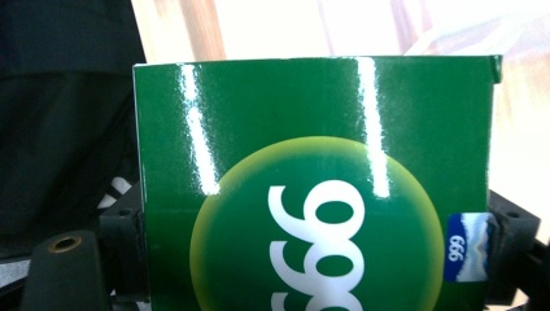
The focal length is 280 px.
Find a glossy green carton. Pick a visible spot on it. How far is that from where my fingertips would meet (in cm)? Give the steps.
Where the fingertips would meet: at (296, 171), depth ≈ 11.2 cm
Glossy green carton: at (314, 157), depth ≈ 6.4 cm
Ahead = object depth - fingertip depth = 6.4 - 11.2 = -4.8 cm
Right of the fingertips ≈ 0.0 cm
Down from the fingertips ≈ -0.6 cm
Total distance = √(ahead² + right² + down²) = √((-4.8)² + 0.0² + (-0.6)²) = 4.8 cm
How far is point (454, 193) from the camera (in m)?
0.066
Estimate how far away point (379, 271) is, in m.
0.068
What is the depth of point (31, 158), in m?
0.252
